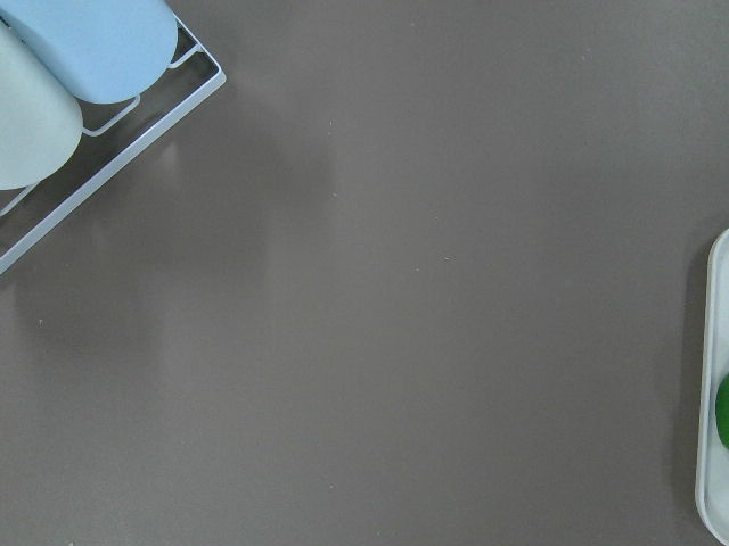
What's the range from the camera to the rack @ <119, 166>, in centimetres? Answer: ~37.4 centimetres
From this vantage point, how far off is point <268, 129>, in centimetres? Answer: ~38.1 centimetres
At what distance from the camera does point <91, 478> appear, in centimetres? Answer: ~36.0 centimetres
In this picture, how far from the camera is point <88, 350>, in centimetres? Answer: ~36.8 centimetres
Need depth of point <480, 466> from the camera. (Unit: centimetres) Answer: ~35.7 centimetres
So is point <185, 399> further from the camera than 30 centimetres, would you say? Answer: Yes
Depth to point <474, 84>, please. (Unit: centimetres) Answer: ~38.2 centimetres
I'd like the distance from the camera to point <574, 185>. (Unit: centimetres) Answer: ~37.4 centimetres
